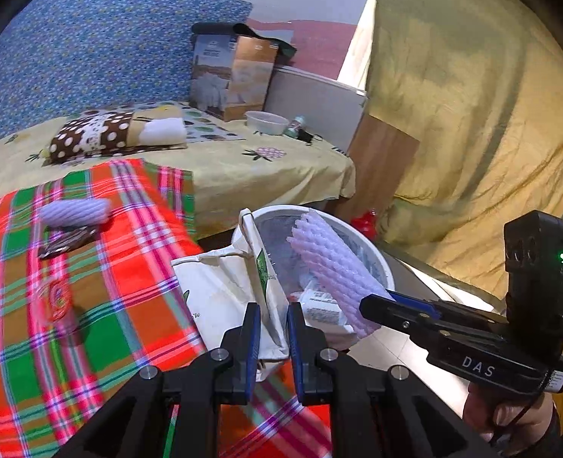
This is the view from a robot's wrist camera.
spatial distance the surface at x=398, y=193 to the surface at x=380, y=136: 28.2 centimetres
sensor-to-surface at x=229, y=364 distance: 7.1 centimetres
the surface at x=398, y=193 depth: 100.0 centimetres
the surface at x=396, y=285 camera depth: 112.1 centimetres
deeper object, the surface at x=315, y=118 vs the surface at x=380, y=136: The surface at x=315, y=118
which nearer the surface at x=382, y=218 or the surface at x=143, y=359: The surface at x=143, y=359
